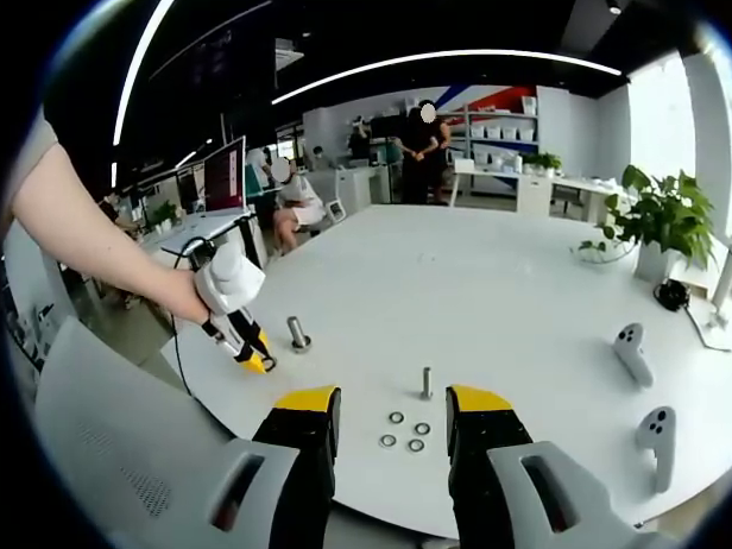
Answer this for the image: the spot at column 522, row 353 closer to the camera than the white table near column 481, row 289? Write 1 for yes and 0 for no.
1
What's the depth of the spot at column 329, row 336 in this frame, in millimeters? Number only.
440
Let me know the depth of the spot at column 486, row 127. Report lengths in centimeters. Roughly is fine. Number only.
426
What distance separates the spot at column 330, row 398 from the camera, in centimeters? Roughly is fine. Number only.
9
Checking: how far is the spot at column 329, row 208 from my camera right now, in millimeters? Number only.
2865
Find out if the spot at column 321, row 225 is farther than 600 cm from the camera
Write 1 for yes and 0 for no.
0
